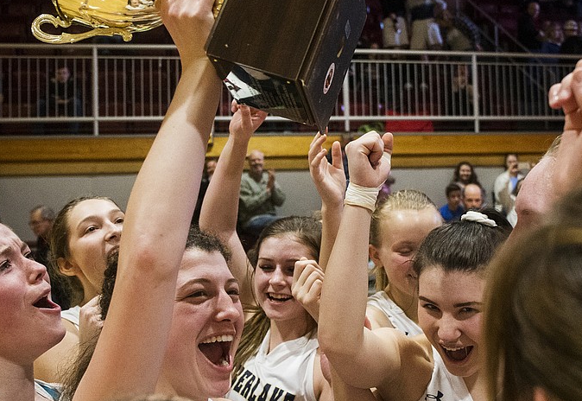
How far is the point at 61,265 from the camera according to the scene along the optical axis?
3.08 meters

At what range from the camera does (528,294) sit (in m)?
0.74

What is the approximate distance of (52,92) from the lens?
9.55 meters

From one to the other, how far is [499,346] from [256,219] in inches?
242

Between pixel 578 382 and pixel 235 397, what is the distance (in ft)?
6.55

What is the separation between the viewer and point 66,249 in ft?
10.0

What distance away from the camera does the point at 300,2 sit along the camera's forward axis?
128 cm

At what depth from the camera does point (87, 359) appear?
1878mm

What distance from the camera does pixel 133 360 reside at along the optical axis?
3.84 ft

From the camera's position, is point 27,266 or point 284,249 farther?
point 284,249

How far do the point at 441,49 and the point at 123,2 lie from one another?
31.3 feet

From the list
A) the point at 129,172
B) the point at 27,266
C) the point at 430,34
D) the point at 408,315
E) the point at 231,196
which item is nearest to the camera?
the point at 27,266

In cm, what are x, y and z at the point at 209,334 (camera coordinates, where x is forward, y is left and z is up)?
(174, 17, -29)

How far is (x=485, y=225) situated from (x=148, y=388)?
127 centimetres

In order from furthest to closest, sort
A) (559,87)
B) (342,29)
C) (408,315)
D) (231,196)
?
1. (408,315)
2. (231,196)
3. (342,29)
4. (559,87)

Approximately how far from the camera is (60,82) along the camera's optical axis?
368 inches

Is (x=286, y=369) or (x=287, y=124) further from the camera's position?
(x=287, y=124)

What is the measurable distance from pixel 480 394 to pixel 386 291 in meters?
1.21

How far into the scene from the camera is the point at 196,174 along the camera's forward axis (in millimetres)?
1223

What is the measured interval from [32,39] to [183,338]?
10421mm

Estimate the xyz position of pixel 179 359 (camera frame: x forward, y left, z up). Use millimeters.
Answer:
(1686, 230, -328)

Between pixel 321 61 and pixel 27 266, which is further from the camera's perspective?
pixel 27 266

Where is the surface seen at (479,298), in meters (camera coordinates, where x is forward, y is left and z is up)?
(2.01, -0.48, -0.25)
